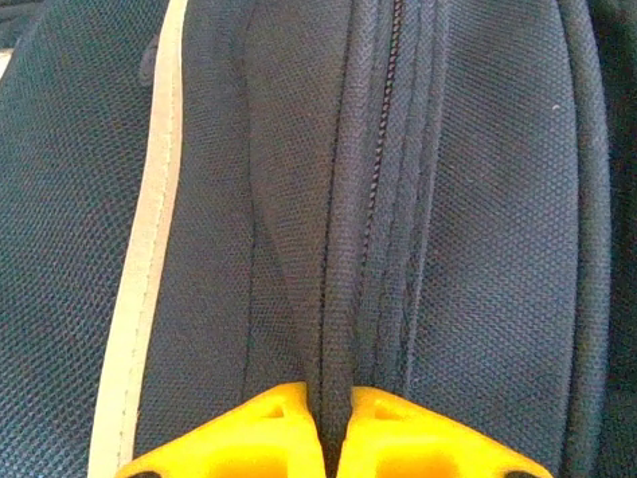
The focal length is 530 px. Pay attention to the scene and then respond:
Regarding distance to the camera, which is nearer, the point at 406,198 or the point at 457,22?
the point at 406,198

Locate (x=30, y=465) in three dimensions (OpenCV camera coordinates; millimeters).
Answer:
(-66, 52, 122)

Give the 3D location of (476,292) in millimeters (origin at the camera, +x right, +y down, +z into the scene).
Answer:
(33, 11, 111)

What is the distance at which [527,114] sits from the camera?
0.120m

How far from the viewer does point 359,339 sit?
9.5cm

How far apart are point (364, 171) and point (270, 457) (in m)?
0.049

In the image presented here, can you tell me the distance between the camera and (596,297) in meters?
0.111

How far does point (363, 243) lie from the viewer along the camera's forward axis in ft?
0.309

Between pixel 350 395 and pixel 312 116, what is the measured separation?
52mm

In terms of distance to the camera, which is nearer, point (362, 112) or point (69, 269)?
point (362, 112)

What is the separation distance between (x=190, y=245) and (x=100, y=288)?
26 millimetres

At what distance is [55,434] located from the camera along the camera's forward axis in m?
0.123

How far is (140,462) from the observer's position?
67 millimetres

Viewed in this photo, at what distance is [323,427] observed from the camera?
77mm

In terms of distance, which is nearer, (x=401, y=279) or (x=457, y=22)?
(x=401, y=279)

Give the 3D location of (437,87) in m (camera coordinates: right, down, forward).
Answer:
(0.024, -0.031, 0.107)

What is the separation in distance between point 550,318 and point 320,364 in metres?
0.051

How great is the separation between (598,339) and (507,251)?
0.026 m

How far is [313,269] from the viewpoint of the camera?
95mm

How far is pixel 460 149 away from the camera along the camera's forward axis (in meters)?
0.122
